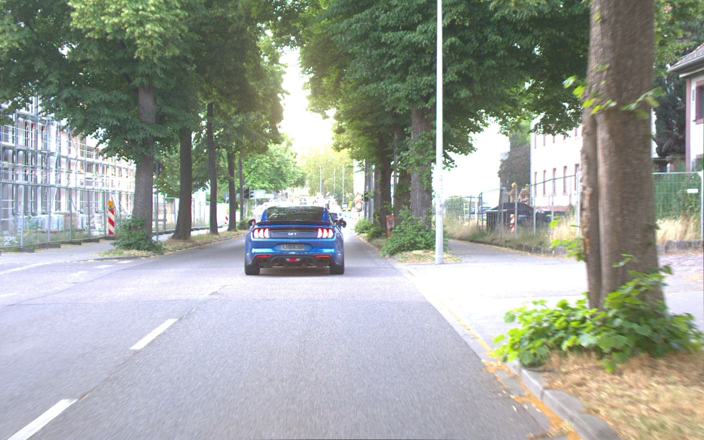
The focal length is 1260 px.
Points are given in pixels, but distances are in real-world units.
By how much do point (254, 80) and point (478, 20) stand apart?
2212 centimetres

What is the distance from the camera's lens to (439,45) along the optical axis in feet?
107

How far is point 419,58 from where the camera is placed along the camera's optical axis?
3391 cm

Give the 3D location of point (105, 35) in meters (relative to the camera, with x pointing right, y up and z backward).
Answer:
(-6.31, 4.61, -32.41)

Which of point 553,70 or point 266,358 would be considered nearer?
point 266,358

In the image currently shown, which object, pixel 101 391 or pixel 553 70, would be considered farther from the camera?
pixel 553 70

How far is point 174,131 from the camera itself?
3867 centimetres

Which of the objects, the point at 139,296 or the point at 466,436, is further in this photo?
the point at 139,296

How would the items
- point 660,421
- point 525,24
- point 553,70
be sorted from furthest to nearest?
point 553,70
point 525,24
point 660,421

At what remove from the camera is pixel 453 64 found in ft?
96.7

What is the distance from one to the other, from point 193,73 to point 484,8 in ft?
42.2

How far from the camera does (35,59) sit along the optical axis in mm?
37624

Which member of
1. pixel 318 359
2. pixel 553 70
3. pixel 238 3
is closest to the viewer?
pixel 318 359

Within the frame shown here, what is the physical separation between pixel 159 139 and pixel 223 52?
9335 millimetres

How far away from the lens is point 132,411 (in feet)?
28.7

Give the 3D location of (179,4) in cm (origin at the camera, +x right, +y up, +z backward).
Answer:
(-438, 540, -3242)

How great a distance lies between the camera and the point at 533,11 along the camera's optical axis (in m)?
31.5

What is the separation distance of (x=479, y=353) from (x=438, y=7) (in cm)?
2116

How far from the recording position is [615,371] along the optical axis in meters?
9.23

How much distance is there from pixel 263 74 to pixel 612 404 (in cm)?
4618

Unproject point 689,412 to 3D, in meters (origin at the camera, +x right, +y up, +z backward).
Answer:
(2.14, -1.23, -7.90)

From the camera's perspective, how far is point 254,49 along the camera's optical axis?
4872 cm

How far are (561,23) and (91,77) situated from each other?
50.0 ft
